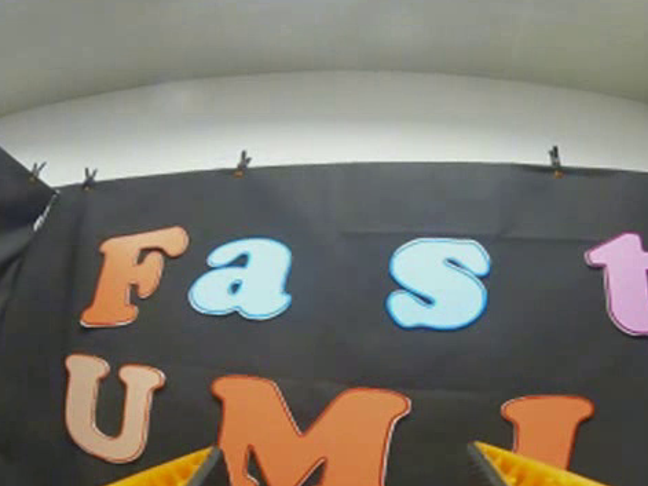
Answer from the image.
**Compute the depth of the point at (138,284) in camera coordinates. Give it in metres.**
approx. 1.048 m

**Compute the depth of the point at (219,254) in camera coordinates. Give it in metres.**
approx. 1.040 m

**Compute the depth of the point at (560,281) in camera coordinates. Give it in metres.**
approx. 0.821 m

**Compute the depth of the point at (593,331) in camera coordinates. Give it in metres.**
approx. 0.748 m

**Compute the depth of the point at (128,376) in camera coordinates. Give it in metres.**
approx. 0.905 m

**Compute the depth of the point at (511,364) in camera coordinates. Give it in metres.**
approx. 0.749 m

